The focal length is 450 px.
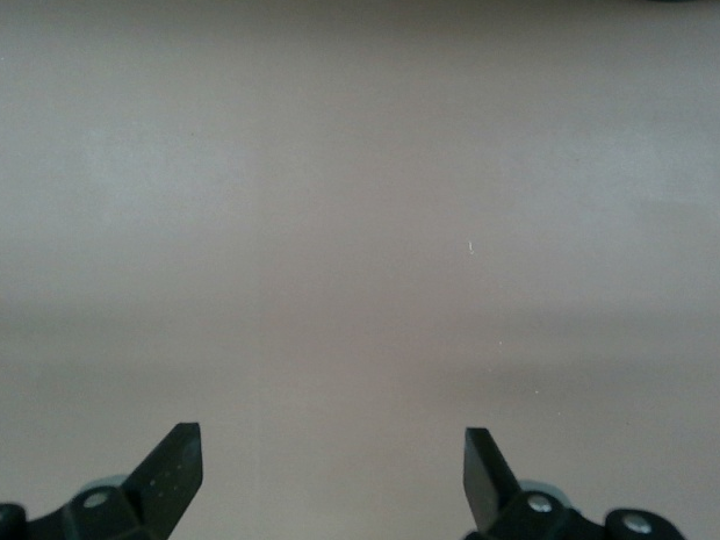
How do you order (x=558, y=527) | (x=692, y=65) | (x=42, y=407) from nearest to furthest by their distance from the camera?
(x=558, y=527) → (x=692, y=65) → (x=42, y=407)

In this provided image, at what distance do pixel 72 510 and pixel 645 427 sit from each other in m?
0.645

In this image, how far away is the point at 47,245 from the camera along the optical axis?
0.549 metres

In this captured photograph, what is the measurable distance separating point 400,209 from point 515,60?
0.219 metres

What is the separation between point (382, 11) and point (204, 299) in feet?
1.315

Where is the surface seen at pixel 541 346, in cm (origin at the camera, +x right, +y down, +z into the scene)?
(22.6, 9.5, 55.4)

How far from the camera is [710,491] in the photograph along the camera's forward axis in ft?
1.862

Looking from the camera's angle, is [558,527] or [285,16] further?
[285,16]

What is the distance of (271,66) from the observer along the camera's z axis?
52.6cm

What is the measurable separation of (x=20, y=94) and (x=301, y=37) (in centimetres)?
33.8

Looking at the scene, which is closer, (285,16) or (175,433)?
(175,433)

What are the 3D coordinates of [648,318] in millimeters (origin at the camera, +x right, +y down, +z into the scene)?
(359, 61, 549)

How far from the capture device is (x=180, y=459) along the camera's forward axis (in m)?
0.134

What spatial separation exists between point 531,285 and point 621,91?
0.252 m

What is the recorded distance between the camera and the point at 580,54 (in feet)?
1.707

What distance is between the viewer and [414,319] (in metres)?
0.552

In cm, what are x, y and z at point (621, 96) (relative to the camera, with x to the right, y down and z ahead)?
(31.0, -20.5, 52.4)

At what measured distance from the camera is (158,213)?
0.543m

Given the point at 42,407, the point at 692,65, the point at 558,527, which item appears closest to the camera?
the point at 558,527

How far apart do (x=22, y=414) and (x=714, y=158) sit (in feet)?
2.989

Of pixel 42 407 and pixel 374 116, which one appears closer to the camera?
pixel 374 116

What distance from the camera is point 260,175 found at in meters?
0.538

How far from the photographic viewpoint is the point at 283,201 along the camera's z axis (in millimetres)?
540
